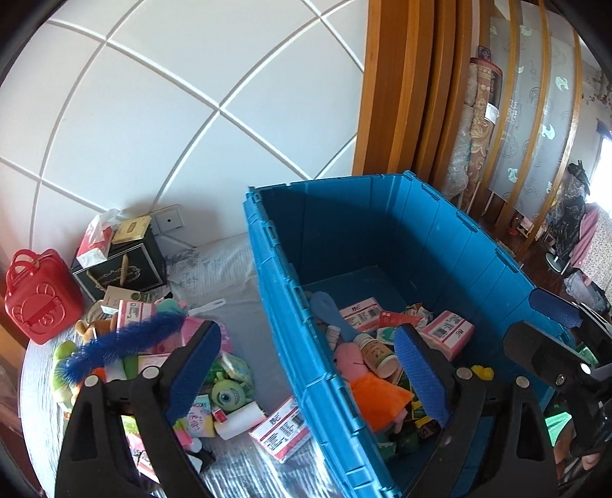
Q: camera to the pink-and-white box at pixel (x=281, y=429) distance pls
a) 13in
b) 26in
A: a
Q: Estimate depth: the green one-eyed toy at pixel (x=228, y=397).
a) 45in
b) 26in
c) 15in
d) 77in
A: c
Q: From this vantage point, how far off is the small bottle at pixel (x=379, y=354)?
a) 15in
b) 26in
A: a
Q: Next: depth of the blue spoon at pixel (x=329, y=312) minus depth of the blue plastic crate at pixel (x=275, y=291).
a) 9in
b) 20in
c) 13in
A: a
